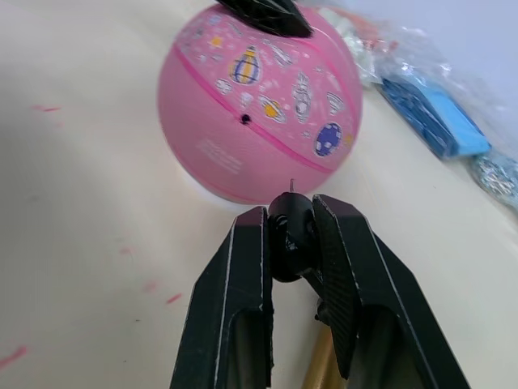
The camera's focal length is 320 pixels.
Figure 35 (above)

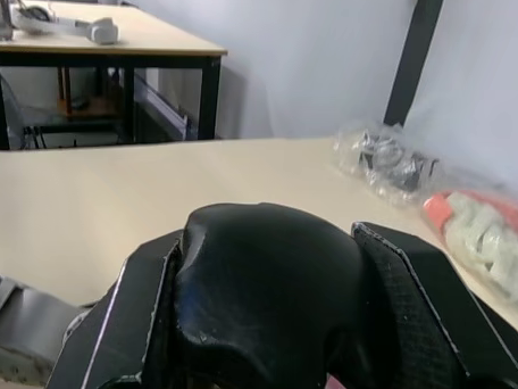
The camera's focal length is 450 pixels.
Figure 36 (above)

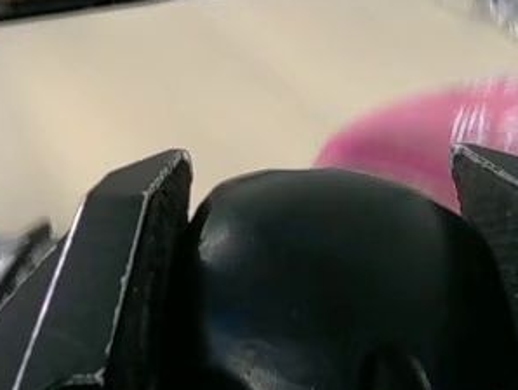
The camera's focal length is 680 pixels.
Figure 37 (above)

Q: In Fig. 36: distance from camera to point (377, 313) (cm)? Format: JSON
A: {"estimate_cm": 7.5}
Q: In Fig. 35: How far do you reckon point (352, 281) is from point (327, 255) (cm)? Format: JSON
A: {"estimate_cm": 1.6}
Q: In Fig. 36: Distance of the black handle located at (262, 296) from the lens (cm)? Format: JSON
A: {"estimate_cm": 6.8}
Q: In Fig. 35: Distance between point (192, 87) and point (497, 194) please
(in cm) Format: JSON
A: {"estimate_cm": 54.1}
